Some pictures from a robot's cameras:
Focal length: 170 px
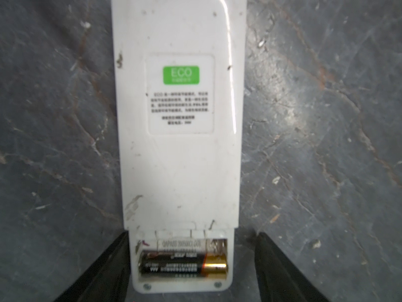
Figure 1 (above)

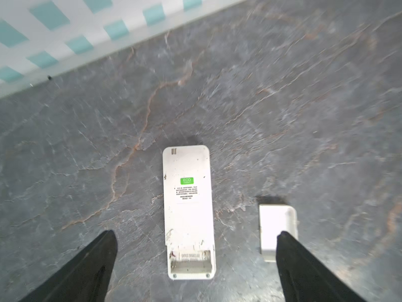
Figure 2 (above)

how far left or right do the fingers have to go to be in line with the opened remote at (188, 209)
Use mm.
4 mm to the left

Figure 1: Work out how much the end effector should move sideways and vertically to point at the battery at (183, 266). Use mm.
5 mm to the left, 3 mm down

